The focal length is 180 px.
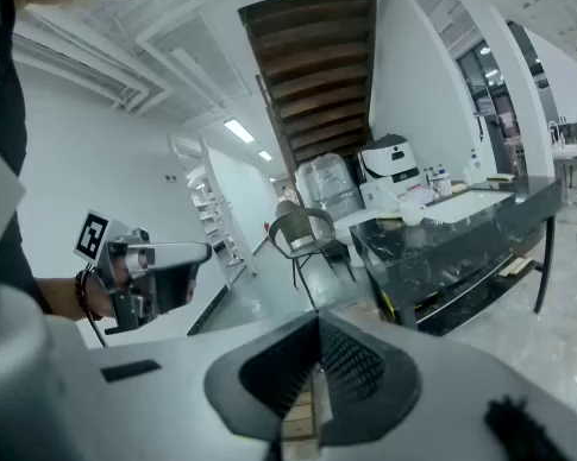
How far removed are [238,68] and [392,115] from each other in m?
1.89

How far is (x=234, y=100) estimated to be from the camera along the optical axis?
86.01 inches

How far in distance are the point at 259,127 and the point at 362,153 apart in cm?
250.8

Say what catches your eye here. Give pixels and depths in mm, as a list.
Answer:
- cup (413, 213): 530 mm

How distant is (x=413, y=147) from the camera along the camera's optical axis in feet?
5.15

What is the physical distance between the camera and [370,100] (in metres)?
1.89

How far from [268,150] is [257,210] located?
145.1 centimetres

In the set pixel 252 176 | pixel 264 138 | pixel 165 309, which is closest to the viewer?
pixel 165 309

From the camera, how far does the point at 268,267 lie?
2.58 metres

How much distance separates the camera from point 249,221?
3733 mm

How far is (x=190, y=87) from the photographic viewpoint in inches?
64.67

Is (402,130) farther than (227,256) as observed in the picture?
No

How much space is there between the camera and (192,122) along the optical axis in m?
2.30

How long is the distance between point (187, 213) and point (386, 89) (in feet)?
9.08

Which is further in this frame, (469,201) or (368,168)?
(368,168)

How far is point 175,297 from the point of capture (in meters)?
0.23

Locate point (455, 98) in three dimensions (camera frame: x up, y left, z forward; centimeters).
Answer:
(103.7, -124.3, 81.0)

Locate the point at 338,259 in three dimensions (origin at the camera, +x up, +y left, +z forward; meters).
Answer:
(-0.320, -0.531, 1.872)
